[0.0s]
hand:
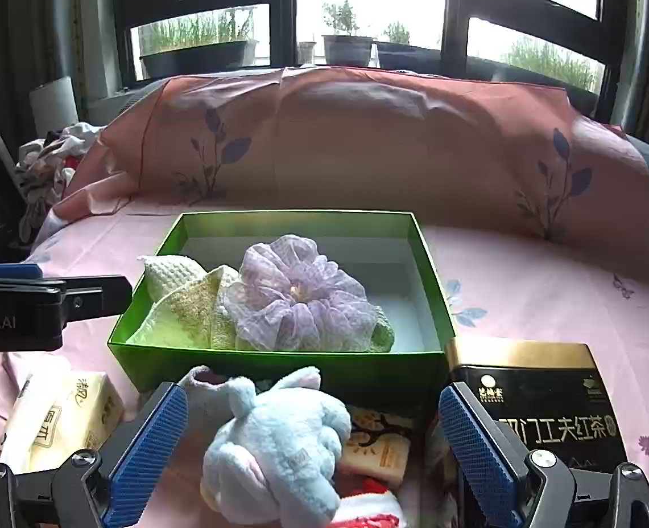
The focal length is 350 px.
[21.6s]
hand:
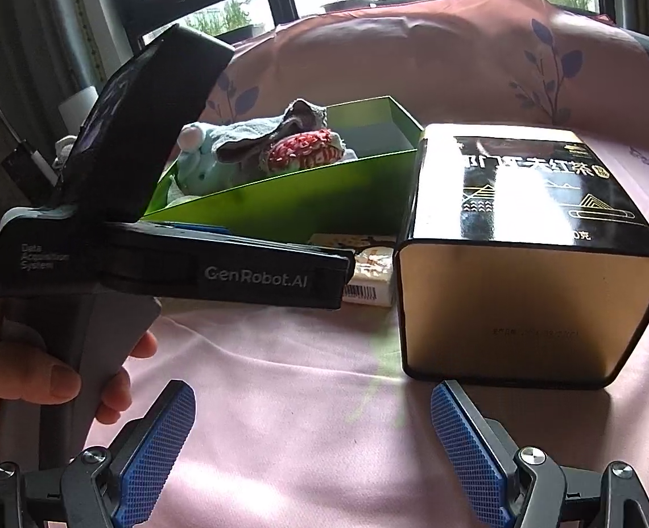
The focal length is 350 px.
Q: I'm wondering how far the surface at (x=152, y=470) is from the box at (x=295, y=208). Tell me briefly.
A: Estimated: 229 mm.
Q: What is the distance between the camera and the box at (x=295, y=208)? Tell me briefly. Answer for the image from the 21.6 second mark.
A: Roughly 279 mm from the viewpoint.
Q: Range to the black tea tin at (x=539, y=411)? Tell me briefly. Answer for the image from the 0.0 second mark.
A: 167 mm, roughly.
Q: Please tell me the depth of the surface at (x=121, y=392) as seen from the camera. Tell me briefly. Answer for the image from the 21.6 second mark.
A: Maybe 129 mm.
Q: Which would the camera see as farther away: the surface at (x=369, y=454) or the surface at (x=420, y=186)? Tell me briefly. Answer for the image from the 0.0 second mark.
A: The surface at (x=420, y=186).
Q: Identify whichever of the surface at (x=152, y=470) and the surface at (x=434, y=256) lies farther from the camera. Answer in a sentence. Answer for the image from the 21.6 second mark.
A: That would be the surface at (x=434, y=256).
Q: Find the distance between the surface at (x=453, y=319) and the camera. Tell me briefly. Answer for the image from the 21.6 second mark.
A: 148 mm or so.
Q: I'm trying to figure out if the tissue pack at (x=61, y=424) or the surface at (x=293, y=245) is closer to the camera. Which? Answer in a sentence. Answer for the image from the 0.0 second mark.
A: That would be the tissue pack at (x=61, y=424).
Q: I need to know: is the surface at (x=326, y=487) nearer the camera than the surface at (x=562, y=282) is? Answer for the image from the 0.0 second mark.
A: Yes.
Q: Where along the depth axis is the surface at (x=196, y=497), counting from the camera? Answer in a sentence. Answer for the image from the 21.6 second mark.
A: I'd say 143 mm.
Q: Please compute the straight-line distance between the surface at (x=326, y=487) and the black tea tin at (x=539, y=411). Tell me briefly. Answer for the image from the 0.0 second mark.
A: About 131 mm apart.
